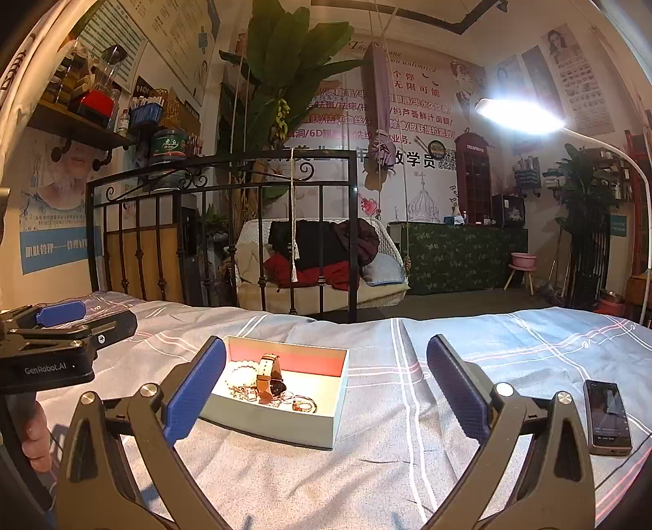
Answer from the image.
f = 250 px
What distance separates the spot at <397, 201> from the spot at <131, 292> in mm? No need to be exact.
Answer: About 2604 millimetres
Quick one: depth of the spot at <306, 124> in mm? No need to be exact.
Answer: About 2498 millimetres
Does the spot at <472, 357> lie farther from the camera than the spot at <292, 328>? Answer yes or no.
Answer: No
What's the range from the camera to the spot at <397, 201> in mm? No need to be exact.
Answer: About 2678 millimetres
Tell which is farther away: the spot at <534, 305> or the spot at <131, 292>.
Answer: The spot at <534, 305>
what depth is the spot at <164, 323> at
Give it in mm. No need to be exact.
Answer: About 473 millimetres
